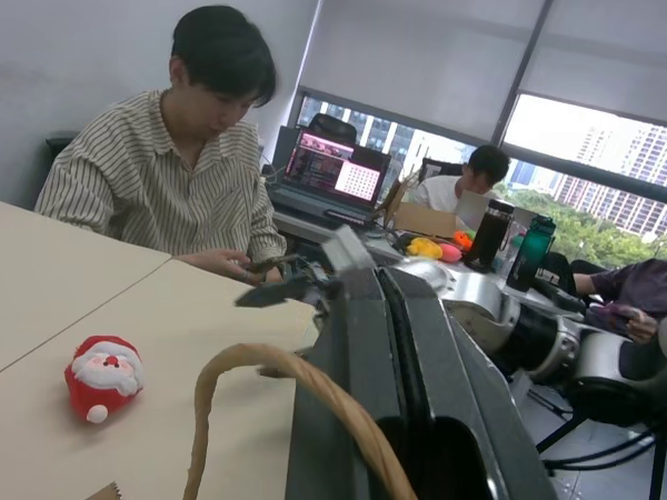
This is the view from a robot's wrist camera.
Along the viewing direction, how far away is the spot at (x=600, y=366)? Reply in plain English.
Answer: The spot at (x=600, y=366) lies at roughly 0.367 metres from the camera.
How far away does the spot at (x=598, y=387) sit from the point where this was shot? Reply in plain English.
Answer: The z-distance from the camera to the spot at (x=598, y=387) is 0.361 metres.
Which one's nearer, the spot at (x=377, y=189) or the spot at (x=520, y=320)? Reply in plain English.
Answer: Depth-wise, of the spot at (x=377, y=189) and the spot at (x=520, y=320), the nearer is the spot at (x=520, y=320).
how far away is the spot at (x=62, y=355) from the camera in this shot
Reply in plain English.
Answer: The depth of the spot at (x=62, y=355) is 0.404 metres.
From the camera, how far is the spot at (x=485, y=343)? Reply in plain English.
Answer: The depth at the spot at (x=485, y=343) is 0.379 metres.
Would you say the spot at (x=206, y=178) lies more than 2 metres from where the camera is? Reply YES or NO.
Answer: NO.
